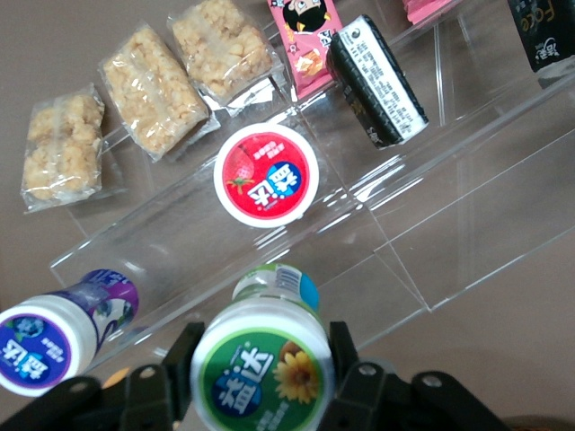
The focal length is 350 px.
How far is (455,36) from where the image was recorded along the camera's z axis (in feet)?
1.074

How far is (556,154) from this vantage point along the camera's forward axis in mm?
338

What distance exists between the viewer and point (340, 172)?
0.344 meters

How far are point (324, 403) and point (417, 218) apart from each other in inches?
10.34

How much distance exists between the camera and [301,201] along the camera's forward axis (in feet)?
0.594

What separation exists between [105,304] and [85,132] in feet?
0.560

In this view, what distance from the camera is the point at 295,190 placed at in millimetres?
180

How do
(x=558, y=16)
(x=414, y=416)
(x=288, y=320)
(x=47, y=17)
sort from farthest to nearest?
(x=47, y=17) > (x=558, y=16) > (x=288, y=320) > (x=414, y=416)

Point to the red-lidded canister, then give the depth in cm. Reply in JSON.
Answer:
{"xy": [265, 175], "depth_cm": 17.9}

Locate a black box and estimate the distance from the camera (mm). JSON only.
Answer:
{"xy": [543, 31], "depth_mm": 216}

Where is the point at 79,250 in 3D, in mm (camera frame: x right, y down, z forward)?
(-224, 36, 362)

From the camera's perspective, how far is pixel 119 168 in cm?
35.1

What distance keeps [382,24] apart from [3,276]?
1.538 ft

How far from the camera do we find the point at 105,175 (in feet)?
1.148

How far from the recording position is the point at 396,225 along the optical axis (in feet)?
1.148

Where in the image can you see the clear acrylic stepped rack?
(422, 224)

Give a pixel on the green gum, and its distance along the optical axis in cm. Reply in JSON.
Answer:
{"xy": [260, 372], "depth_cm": 12.2}

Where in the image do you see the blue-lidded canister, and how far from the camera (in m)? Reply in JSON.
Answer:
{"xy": [40, 345], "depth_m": 0.192}

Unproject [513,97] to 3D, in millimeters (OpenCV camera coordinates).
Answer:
(214, -115, 331)

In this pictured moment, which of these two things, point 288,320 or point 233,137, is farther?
point 233,137

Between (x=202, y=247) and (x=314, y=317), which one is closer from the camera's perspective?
(x=314, y=317)

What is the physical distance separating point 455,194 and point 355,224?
104 mm
